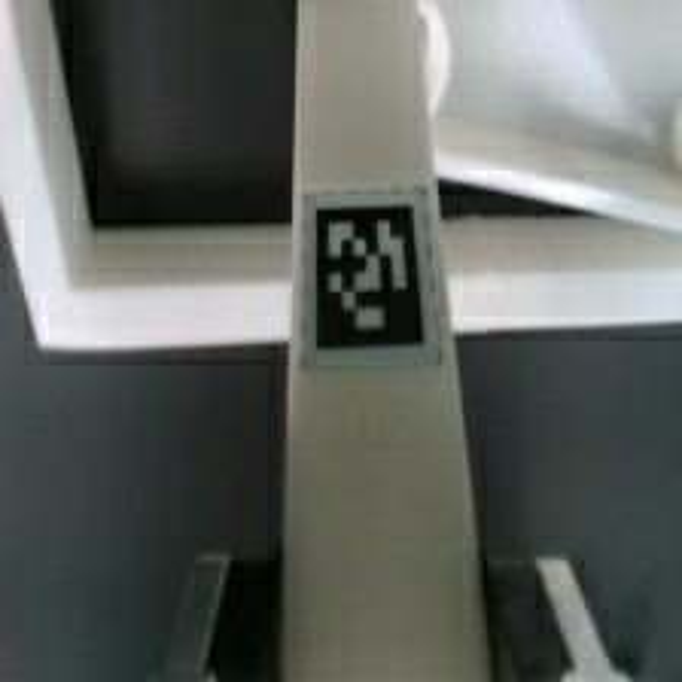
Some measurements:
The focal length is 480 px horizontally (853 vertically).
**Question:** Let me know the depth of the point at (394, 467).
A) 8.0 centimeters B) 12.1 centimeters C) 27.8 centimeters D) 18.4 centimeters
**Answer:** A

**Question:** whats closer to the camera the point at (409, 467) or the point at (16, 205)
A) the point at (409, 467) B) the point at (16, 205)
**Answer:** A

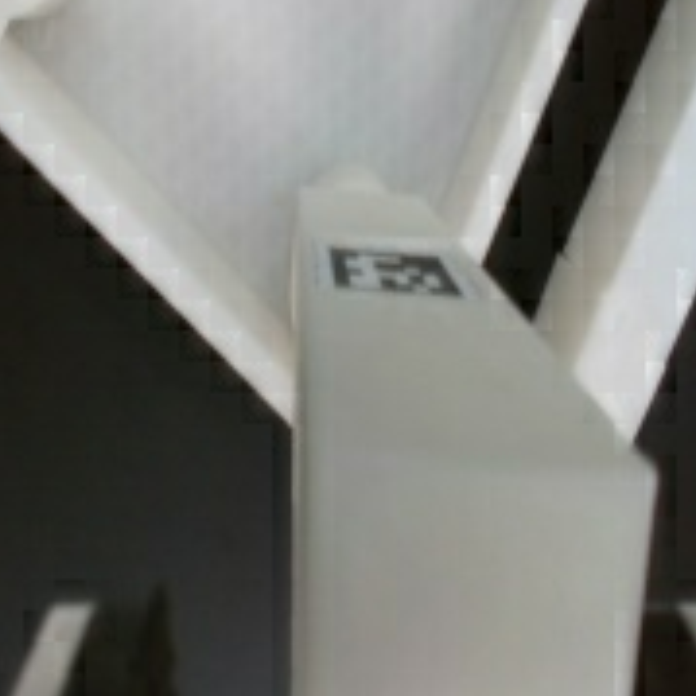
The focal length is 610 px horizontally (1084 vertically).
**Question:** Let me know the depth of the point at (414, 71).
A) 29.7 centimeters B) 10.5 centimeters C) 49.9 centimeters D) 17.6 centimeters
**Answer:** D

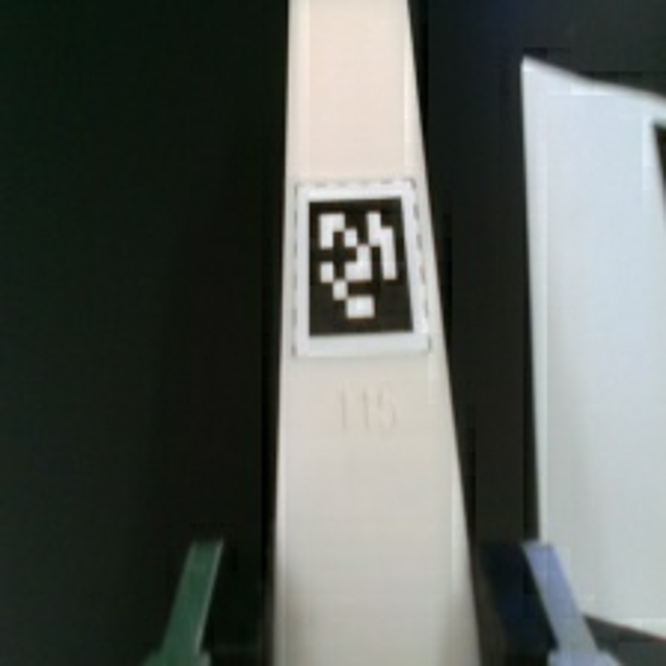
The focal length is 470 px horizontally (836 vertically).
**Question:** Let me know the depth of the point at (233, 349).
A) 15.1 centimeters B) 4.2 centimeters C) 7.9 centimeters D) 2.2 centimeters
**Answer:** A

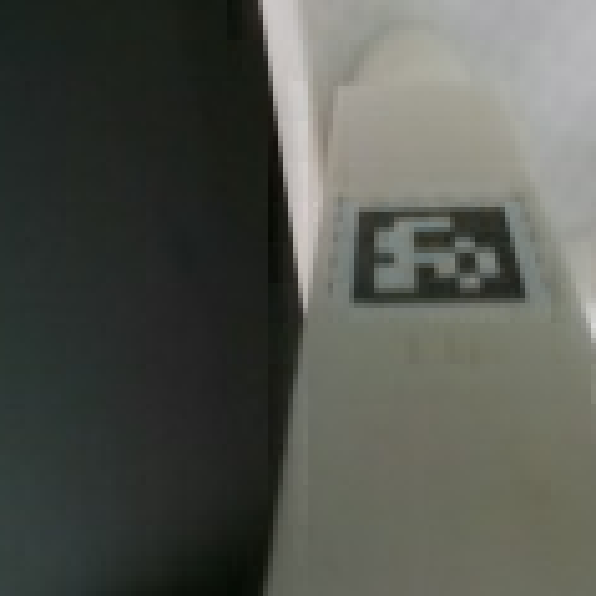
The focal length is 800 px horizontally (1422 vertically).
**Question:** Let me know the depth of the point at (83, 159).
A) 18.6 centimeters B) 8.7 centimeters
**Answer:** A

